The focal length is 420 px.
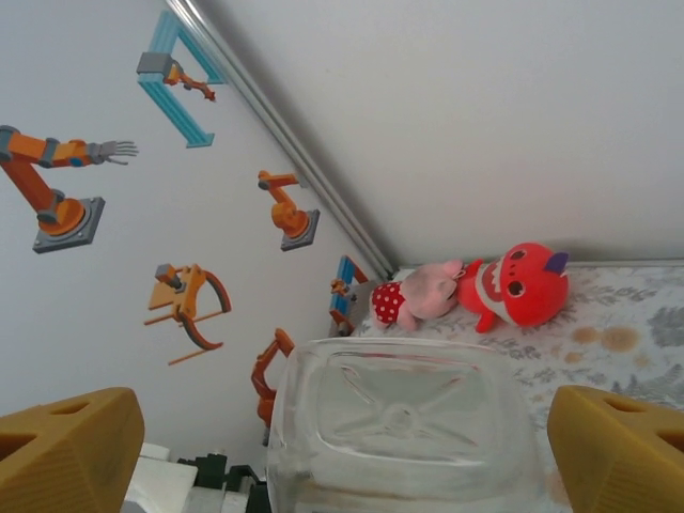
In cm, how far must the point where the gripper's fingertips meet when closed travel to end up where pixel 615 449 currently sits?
5.1

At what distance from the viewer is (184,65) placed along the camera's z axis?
76.9 cm

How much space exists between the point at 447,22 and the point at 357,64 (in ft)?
0.598

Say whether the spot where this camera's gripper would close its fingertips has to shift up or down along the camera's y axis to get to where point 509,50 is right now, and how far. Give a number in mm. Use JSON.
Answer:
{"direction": "up", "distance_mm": 293}

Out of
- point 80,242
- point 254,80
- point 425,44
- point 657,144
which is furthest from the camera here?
point 254,80

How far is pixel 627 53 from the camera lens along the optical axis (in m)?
0.457

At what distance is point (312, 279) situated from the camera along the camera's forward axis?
3.027 ft

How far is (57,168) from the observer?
652 mm

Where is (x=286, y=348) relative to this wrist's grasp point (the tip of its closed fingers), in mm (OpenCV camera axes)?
(-118, 161, 787)

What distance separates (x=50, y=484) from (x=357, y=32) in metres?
0.701

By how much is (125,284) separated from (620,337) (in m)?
0.737

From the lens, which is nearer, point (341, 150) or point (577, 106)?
point (577, 106)

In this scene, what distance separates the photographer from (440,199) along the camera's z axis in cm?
80.1

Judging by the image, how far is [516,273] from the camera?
0.584 metres

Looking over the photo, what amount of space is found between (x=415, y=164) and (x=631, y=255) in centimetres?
37.6

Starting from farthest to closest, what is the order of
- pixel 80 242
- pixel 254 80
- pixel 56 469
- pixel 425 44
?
pixel 254 80 > pixel 80 242 > pixel 425 44 > pixel 56 469

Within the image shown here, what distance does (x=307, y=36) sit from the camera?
719 mm

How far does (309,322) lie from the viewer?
91.5 centimetres

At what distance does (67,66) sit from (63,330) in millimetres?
418

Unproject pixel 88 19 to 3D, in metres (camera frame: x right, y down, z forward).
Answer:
(-0.416, -0.385, 0.681)

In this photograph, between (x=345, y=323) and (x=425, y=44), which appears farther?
(x=345, y=323)

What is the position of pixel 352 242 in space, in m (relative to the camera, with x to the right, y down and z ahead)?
(0.021, -0.032, 0.988)

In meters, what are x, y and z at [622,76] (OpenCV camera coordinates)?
(0.318, -0.204, 0.474)

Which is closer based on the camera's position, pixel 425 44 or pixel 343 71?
pixel 425 44

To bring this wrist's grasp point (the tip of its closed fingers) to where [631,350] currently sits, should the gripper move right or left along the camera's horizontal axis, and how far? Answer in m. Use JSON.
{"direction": "right", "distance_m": 0.344}

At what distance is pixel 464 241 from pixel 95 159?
681mm

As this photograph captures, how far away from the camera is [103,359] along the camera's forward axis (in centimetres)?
68.1
